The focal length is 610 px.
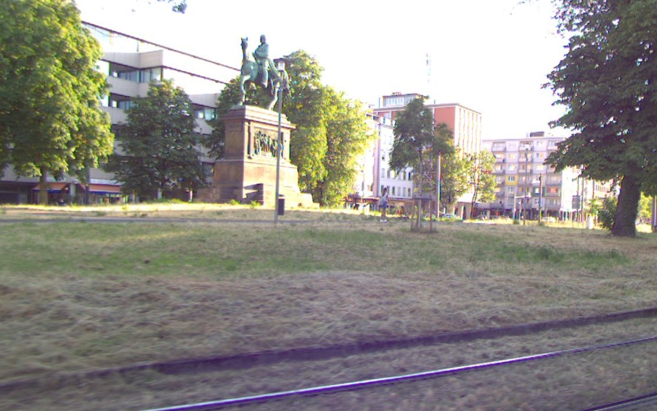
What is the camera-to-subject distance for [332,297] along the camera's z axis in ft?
25.4

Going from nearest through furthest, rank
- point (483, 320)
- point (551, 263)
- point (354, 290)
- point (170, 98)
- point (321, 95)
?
point (483, 320), point (354, 290), point (551, 263), point (321, 95), point (170, 98)

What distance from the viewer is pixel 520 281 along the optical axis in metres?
9.60

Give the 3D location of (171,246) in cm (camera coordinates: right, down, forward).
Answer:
(-304, 77, 1228)

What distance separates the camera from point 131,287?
7641mm

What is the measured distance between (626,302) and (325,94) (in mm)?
55341

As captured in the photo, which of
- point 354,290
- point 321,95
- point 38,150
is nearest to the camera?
point 354,290

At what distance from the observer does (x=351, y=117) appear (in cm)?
6896

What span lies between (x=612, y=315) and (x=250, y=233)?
9417 mm

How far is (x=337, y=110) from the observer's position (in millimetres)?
71879

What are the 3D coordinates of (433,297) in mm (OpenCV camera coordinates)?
(1396, 1171, 7942)

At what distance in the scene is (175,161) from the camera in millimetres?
61399

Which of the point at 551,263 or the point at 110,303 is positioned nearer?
the point at 110,303

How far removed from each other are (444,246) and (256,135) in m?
25.5

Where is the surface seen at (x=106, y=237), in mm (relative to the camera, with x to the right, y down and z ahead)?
(-4611, 650, 13305)

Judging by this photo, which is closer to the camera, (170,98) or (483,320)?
(483,320)

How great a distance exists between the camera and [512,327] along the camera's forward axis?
23.8 feet

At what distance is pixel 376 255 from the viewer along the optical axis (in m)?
12.4

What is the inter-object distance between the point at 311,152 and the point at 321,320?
5206 centimetres

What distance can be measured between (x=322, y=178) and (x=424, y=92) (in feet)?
163

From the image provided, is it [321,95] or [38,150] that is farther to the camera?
[321,95]

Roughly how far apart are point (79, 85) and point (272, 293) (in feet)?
143

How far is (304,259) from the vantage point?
36.2 ft
